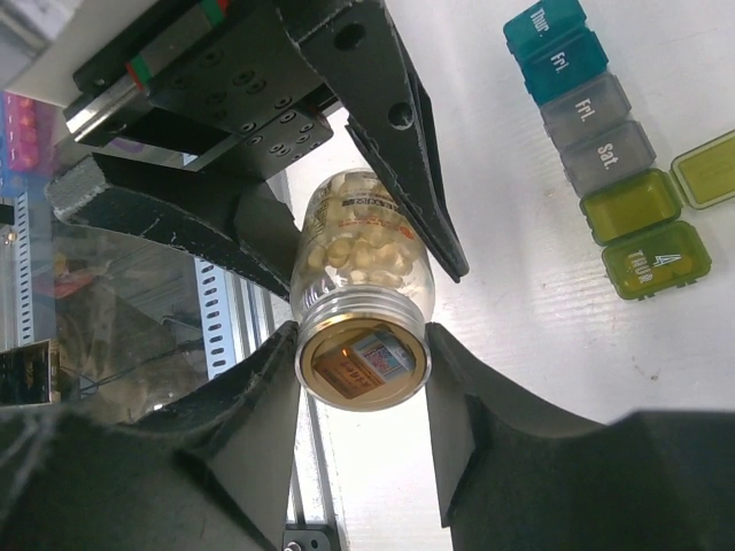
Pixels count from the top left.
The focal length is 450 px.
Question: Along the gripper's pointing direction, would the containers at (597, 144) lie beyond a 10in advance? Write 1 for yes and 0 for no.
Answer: 0

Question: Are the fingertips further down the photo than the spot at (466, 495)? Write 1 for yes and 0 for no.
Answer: 0

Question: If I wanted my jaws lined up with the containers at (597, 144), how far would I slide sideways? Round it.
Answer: 12cm to the right

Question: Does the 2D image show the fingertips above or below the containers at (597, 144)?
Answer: below

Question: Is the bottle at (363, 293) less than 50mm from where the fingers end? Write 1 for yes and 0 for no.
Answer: 1

